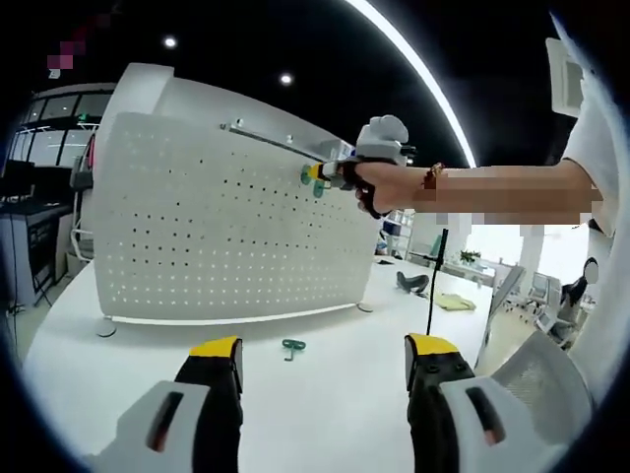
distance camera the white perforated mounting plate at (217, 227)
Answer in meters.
0.338 m
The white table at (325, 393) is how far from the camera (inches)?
9.9 in
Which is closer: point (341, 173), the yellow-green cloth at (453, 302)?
point (341, 173)
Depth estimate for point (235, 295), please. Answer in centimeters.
38.7 cm
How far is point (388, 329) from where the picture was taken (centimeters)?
50.3 cm
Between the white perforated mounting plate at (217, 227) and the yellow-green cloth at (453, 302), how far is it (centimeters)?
96.4 cm
